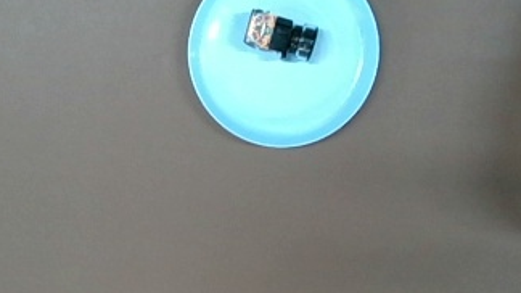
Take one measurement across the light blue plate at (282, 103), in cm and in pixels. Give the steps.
Real size: about 18.5 cm
Edge pixels: (188, 50), (378, 50)
Apparent size = 378 - 188 = 190 px
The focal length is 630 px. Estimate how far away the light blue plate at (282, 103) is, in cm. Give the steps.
Depth = focal length * real size / apparent size = 630 * 18.5 / 190 = 61.3 cm
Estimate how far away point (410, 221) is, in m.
0.65
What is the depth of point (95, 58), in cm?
63.6
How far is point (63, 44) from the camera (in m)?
0.64
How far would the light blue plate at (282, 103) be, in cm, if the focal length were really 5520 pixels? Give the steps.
Depth = focal length * real size / apparent size = 5520 * 18.5 / 190 = 537.5 cm
